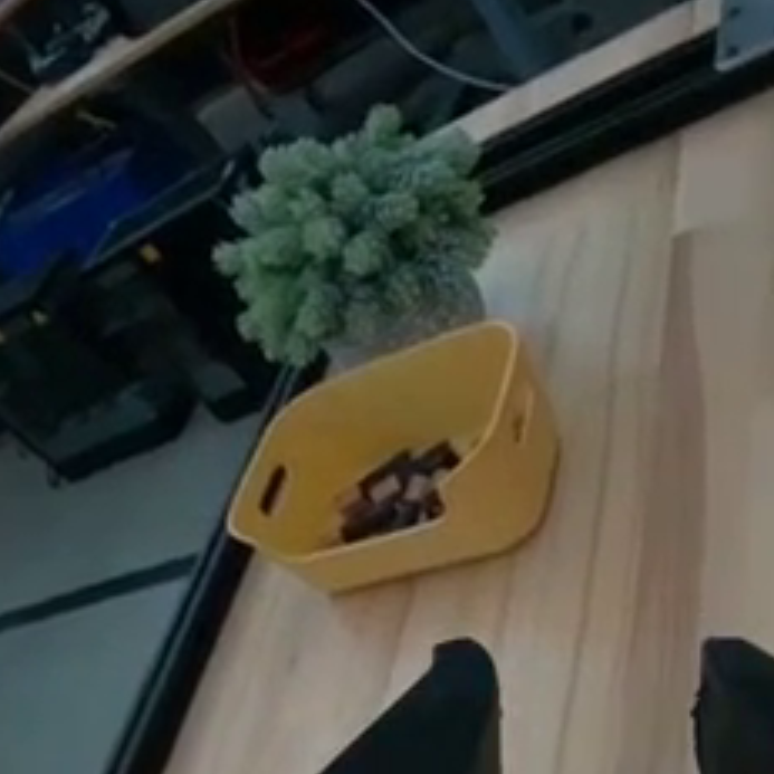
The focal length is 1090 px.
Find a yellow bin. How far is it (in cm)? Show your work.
Pixel: (454, 390)
Edge pixels: (233, 532), (550, 413)
Apparent span = sqrt((550 - 233)^2 + (532 - 413)^2) = 339 px
True span ≈ 16.3 cm
Distance = focal length * true span / apparent span = 1090 * 16.3 / 339 = 52.4 cm
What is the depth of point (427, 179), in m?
0.546
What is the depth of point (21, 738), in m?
2.329
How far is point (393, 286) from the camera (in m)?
0.545
